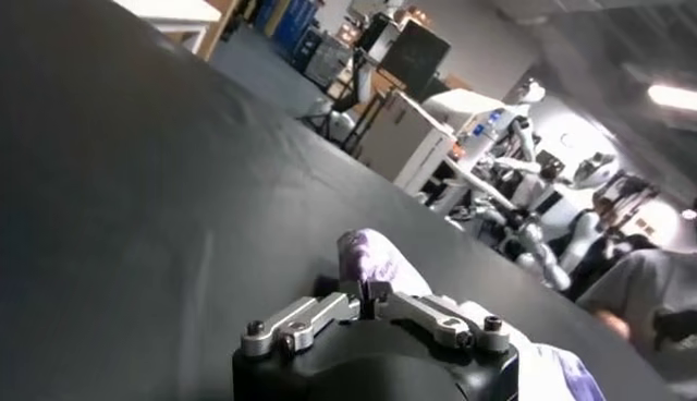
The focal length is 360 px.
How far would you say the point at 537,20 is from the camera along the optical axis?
5.814 m

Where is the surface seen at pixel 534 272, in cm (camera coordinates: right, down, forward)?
(103.3, 39.6, 198.8)

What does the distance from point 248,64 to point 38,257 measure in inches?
181.37

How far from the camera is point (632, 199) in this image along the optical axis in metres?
2.269

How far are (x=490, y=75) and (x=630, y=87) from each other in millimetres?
2227

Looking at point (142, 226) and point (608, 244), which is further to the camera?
point (608, 244)

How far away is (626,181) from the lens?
237.1 cm

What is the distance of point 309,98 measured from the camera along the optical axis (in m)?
4.860

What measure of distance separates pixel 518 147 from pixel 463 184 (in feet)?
5.504

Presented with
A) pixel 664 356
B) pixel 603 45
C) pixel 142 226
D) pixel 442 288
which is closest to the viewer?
pixel 142 226

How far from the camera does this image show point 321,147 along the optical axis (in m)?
0.538

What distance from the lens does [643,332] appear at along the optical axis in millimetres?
1086

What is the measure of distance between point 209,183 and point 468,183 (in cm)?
133.0

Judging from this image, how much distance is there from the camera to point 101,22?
1.336 ft

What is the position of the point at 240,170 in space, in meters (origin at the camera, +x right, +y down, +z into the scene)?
(-0.101, -0.029, 0.332)

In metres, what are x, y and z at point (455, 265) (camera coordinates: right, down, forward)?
(0.146, 0.087, 0.492)

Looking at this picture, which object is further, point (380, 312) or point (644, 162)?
point (644, 162)

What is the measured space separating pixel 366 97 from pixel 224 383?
383.0cm

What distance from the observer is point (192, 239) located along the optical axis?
0.222 meters

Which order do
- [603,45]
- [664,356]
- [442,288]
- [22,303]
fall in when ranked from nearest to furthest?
[22,303] → [442,288] → [664,356] → [603,45]

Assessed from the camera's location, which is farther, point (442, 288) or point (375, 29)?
point (375, 29)

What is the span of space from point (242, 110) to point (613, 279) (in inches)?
51.84

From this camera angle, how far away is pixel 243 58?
4.400m
